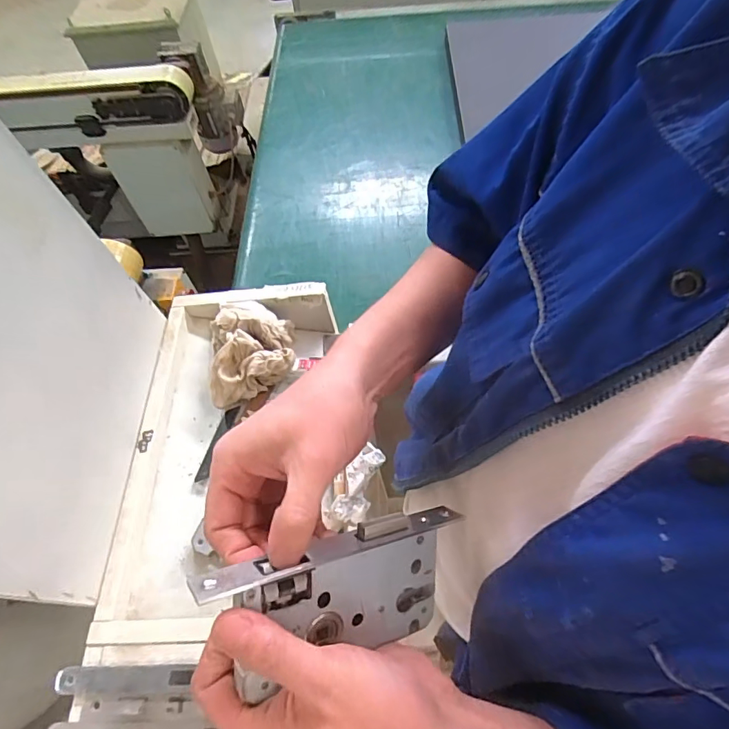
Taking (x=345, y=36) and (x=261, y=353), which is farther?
(x=345, y=36)

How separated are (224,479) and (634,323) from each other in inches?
8.56

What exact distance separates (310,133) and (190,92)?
1.879ft

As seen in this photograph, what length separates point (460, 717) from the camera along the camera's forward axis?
0.797ft

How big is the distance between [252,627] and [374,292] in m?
0.804

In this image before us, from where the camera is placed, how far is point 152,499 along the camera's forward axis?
0.504 metres

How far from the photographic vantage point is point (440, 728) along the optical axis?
0.227 meters

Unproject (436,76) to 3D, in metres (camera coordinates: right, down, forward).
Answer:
(0.204, -0.812, 1.341)

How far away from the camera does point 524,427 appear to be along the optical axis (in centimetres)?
23.9

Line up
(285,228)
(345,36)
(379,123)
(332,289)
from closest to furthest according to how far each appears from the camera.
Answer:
1. (332,289)
2. (285,228)
3. (379,123)
4. (345,36)

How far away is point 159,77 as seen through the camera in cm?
140.7

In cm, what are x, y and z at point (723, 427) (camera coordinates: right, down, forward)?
(13.3, 2.3, 17.3)

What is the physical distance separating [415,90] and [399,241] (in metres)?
0.565

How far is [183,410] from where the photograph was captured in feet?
1.860

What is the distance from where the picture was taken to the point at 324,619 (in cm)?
26.0

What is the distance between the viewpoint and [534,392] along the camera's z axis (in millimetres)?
235

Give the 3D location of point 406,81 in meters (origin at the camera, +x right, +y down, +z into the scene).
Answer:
(0.118, -0.800, 1.345)

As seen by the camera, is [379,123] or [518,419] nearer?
[518,419]

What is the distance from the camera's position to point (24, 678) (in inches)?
59.87

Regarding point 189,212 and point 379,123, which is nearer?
point 379,123

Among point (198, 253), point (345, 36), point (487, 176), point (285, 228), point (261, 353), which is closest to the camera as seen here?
point (487, 176)

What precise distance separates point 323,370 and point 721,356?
0.196 m

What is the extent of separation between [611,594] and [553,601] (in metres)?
0.033
